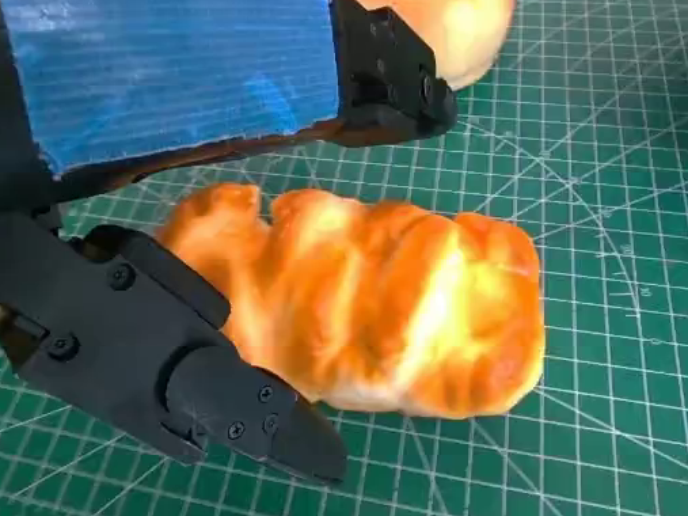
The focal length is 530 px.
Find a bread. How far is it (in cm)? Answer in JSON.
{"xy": [387, 304], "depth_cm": 13.1}
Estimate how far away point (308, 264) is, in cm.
14.0
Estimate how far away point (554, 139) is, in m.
0.208
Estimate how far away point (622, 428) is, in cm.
15.0
